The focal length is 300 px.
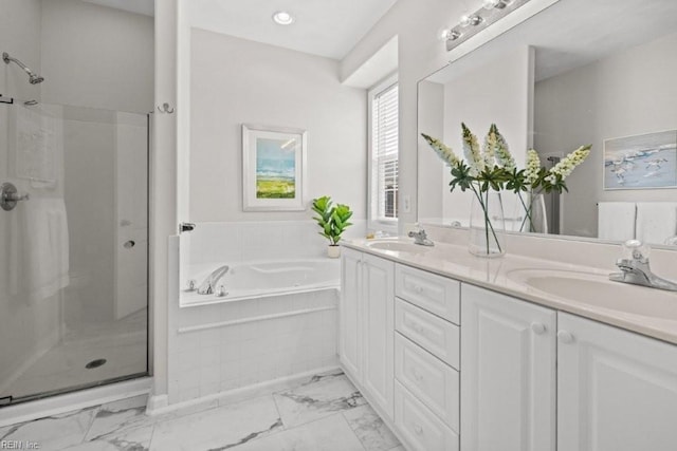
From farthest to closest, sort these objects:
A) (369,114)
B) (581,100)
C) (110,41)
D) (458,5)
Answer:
(369,114) > (110,41) > (458,5) > (581,100)

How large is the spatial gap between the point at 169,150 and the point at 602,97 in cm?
201

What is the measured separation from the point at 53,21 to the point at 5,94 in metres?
0.79

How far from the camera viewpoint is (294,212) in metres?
3.04

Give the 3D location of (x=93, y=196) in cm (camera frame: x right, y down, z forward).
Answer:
(-156, -18, 192)

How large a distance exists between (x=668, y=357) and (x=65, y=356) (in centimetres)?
263

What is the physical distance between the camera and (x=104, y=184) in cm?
193

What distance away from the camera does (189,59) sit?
2.57 metres

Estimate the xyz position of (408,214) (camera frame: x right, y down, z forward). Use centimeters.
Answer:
(52, -8, 222)

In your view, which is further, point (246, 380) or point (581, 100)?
point (246, 380)

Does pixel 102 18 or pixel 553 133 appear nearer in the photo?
pixel 553 133

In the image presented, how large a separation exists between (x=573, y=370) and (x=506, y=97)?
129 cm

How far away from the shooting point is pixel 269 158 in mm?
2887

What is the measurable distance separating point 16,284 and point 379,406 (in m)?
2.16

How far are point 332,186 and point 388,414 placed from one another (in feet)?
7.27

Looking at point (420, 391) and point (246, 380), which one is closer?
point (420, 391)

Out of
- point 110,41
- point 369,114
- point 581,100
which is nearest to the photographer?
point 581,100

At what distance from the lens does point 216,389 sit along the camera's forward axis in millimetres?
1742

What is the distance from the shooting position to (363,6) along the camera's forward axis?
7.64 ft

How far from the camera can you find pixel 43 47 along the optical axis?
209cm

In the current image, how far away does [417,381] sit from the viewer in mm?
1231

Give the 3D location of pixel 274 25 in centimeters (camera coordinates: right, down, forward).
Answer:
(-55, -170, 257)

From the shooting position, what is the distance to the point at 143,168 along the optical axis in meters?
1.96
